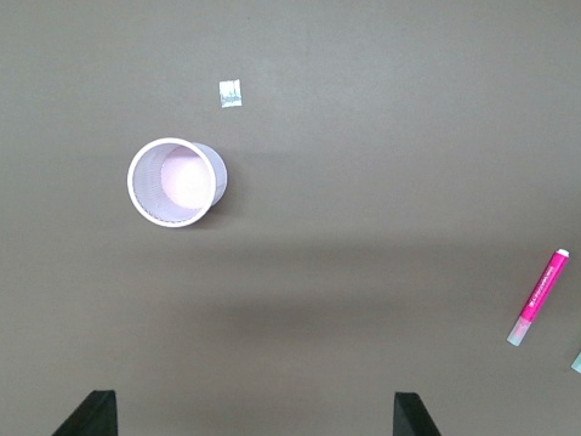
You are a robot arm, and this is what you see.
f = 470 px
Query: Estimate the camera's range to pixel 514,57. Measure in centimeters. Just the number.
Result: 54.3
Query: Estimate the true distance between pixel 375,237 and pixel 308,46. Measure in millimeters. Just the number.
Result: 239
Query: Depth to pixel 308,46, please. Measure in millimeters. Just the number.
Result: 546
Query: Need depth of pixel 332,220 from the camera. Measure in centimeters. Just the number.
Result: 57.5
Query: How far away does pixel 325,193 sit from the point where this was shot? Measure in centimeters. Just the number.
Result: 57.1
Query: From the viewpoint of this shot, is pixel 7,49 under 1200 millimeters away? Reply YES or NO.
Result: YES
